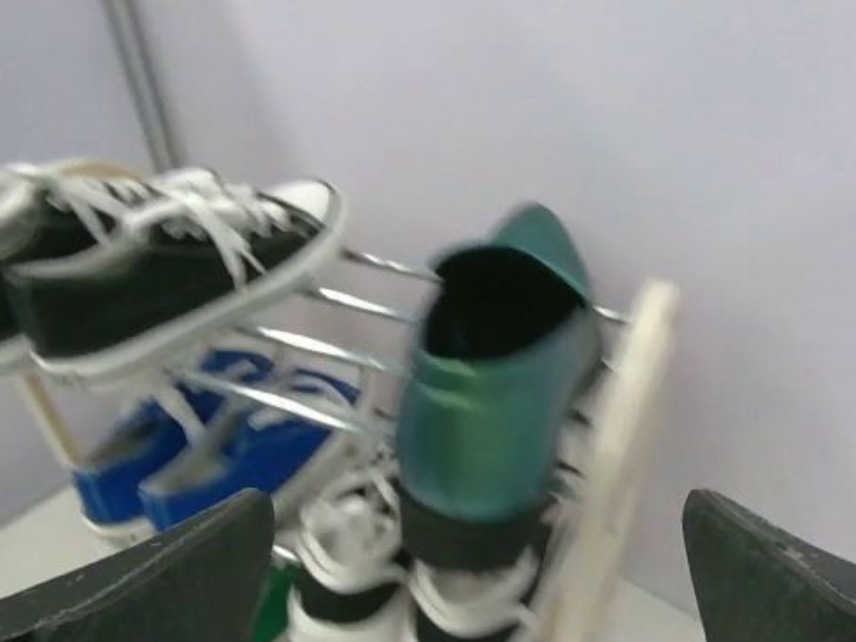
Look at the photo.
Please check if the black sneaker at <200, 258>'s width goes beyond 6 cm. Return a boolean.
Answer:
True
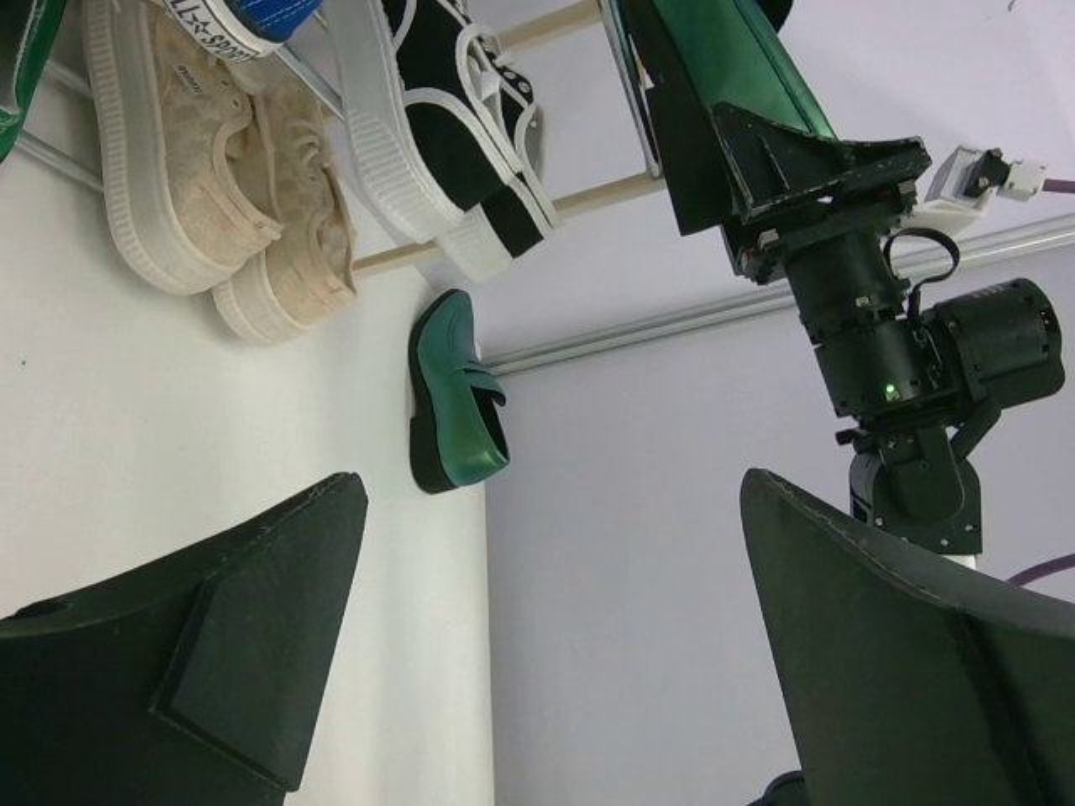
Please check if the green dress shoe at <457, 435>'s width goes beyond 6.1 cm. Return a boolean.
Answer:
True
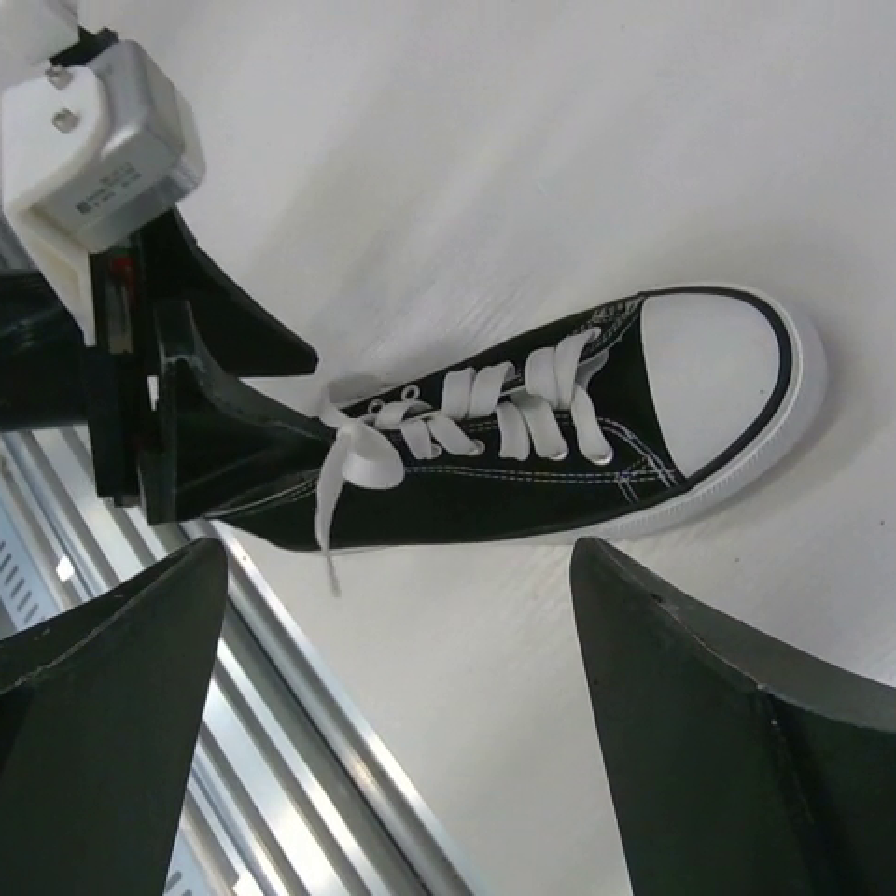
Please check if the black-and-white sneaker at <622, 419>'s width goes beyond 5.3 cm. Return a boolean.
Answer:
True
